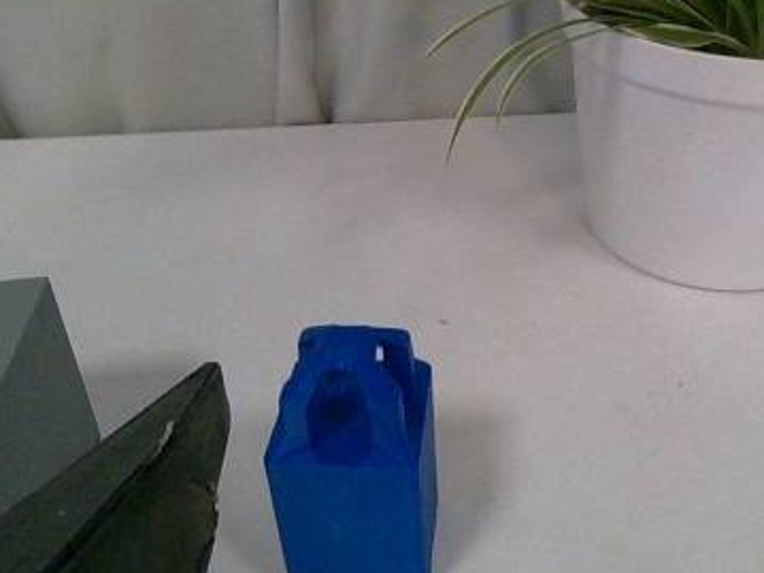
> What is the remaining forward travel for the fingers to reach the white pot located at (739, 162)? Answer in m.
Close to 0.26 m.
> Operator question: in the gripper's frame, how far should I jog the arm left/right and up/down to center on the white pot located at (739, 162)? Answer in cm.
The gripper should go 10 cm to the right and 11 cm down.
